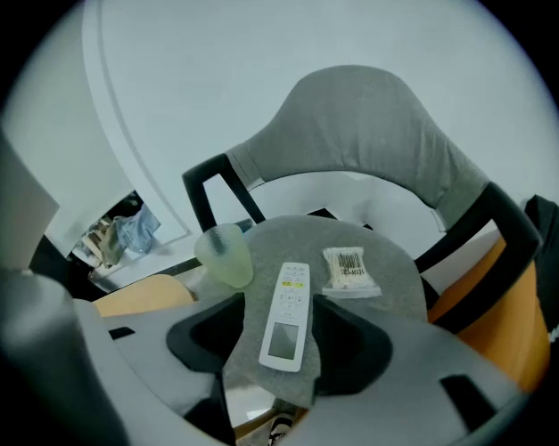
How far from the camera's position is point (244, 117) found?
0.470 meters

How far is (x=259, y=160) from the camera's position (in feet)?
1.071

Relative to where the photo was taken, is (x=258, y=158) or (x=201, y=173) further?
(x=258, y=158)

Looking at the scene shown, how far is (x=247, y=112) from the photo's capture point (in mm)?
462

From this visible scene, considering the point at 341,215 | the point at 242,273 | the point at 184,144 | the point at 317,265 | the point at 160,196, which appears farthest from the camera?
the point at 341,215

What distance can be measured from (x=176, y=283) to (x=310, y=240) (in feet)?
1.051

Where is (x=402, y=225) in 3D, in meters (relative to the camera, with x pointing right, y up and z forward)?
(0.578, -0.010, 0.502)

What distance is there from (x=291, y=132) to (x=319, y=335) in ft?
1.262

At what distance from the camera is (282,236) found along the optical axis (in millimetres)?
314

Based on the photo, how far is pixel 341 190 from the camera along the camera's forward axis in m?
0.684

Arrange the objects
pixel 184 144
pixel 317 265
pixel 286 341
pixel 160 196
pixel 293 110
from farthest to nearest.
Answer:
pixel 160 196
pixel 184 144
pixel 293 110
pixel 317 265
pixel 286 341

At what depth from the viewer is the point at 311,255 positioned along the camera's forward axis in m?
0.255

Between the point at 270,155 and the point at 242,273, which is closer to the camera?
the point at 242,273

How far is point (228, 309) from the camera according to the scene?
0.071 metres

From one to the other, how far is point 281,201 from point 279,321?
64.0 cm

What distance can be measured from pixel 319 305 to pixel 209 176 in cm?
29.7

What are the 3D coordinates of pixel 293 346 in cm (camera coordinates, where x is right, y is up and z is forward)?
(1.9, -16.6, 14.1)

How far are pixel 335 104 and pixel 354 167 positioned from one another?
16.5 cm

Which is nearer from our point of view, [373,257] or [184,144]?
[373,257]

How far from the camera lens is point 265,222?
376 mm

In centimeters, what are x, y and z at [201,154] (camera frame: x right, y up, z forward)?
(-33.5, 29.7, 50.3)

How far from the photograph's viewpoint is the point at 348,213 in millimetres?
716

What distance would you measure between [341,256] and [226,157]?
1.038 feet
